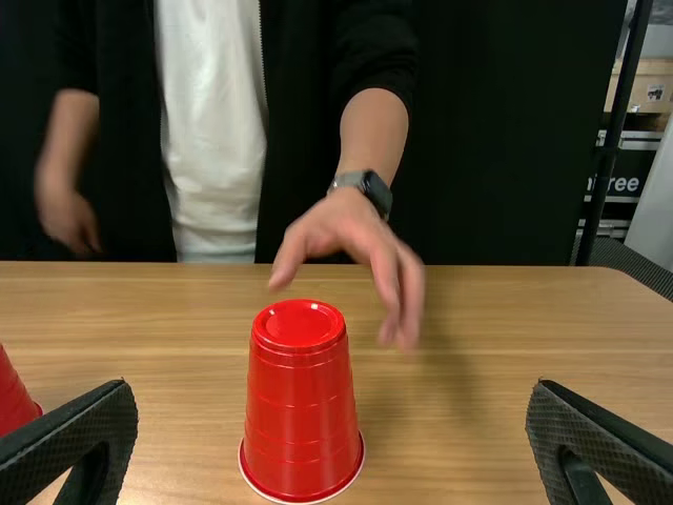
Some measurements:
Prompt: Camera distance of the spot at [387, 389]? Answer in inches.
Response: 14.9 in.

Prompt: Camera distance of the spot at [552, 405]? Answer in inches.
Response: 3.3 in.

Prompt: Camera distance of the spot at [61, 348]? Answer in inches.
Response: 17.0 in.

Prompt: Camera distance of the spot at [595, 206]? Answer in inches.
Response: 43.0 in.

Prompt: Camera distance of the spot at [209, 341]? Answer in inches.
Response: 17.7 in.

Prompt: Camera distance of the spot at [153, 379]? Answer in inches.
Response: 15.3 in.

